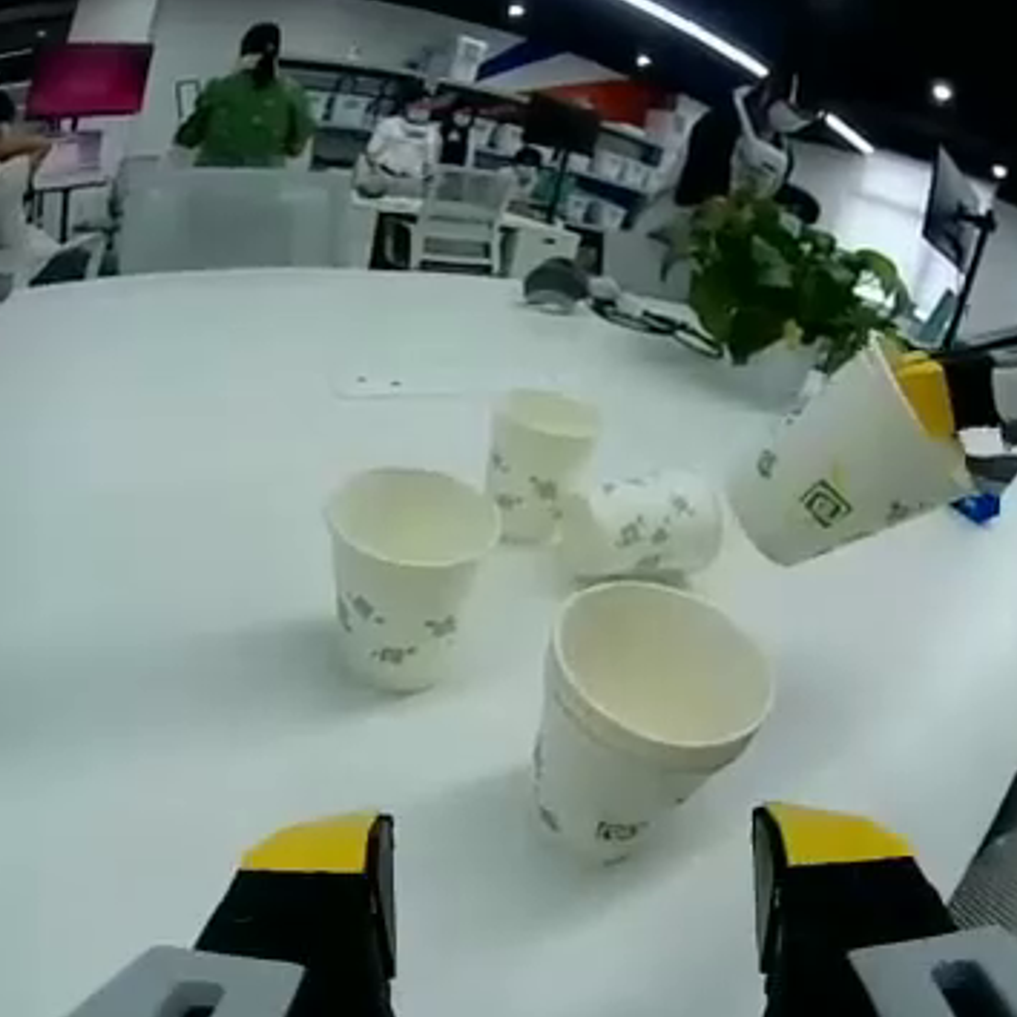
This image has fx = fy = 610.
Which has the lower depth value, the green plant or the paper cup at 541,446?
That would be the paper cup.
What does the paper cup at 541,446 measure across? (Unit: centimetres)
My estimate is 5.4 centimetres.
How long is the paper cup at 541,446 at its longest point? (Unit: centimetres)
My estimate is 10.1 centimetres.
